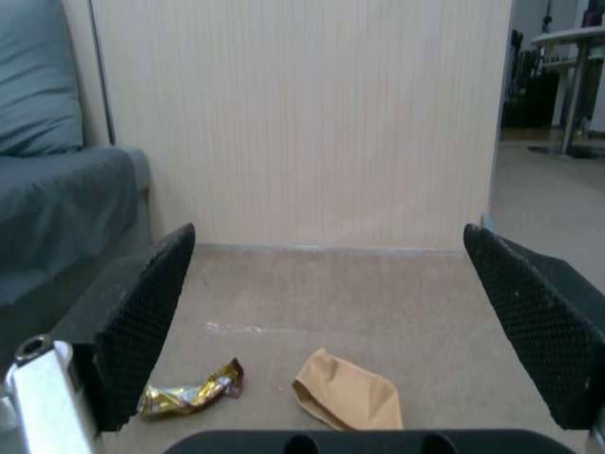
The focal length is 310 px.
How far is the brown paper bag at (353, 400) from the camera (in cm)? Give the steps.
Real span ≈ 17.9 cm
Edge pixels: (298, 374), (402, 423)
Span in the image = √((402 - 298)² + (423 - 374)²) = 115 px
Distance from the camera = focal length · real span / span in the image = 310 · 17.9 / 115 = 48.3 cm
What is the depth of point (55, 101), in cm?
97.9
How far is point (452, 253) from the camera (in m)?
1.084
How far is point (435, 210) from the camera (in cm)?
106.7
